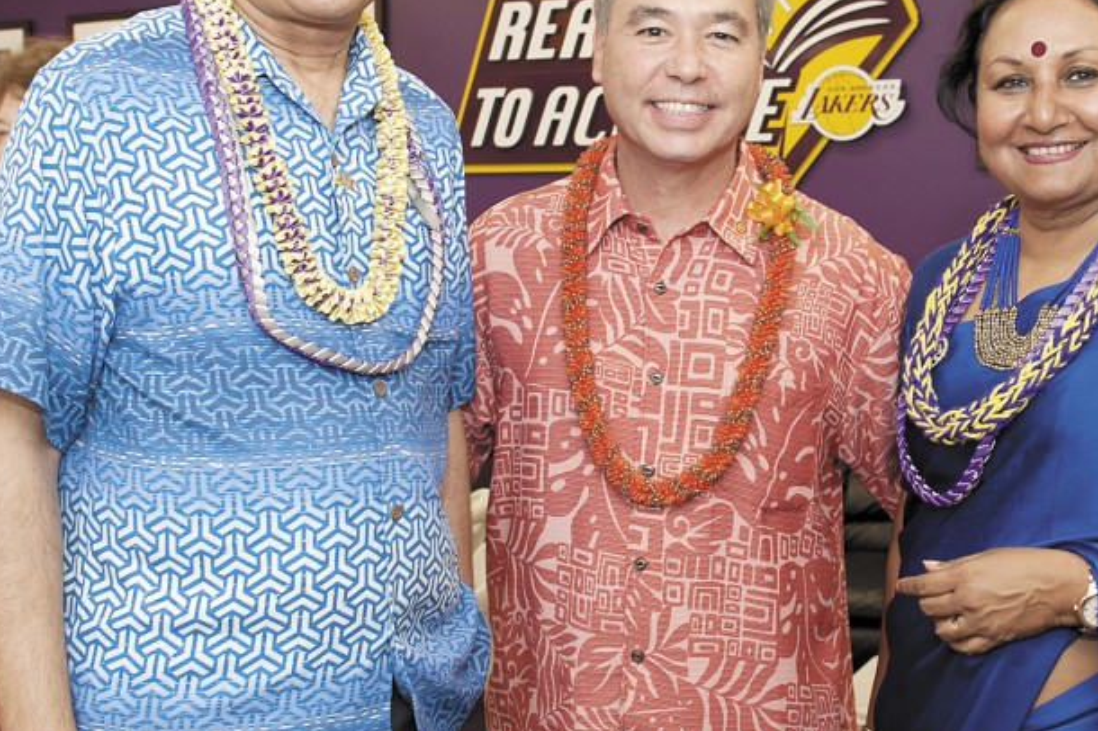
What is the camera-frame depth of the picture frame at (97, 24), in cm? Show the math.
Edge pixels: (67, 26), (132, 17)
Real size across the view ≈ 29.9 cm
Size in pixels = √((132 − 67)² + (26 − 17)²) = 66 px
Focal length ≈ 1420 px
Distance = focal length × real size / size in pixels = 1420 × 29.9 / 66 = 643.3 cm
